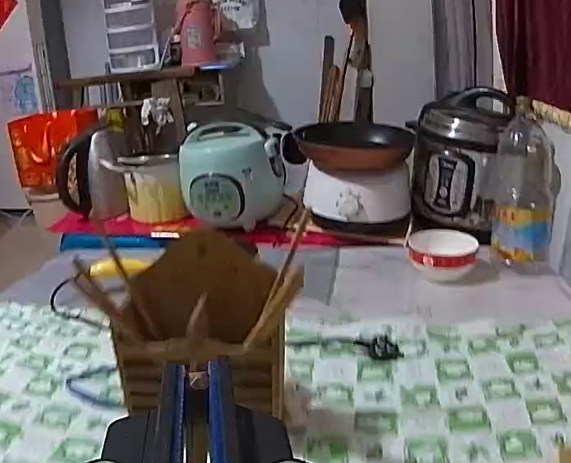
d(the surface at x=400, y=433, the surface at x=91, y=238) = 874 millimetres
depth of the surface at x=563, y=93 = 859 millimetres
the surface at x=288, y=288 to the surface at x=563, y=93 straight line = 801 millimetres
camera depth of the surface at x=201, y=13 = 2063 millimetres
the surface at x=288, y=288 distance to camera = 360 millimetres
